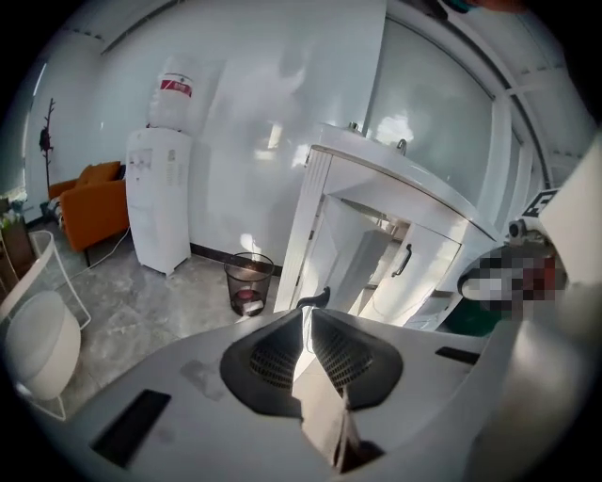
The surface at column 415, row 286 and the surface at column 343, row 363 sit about 58 centimetres from each other.
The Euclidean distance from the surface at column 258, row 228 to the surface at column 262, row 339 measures 86 centimetres.
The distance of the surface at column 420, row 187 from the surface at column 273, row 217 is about 73 centimetres.
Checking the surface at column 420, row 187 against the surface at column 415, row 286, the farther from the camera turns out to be the surface at column 415, row 286.
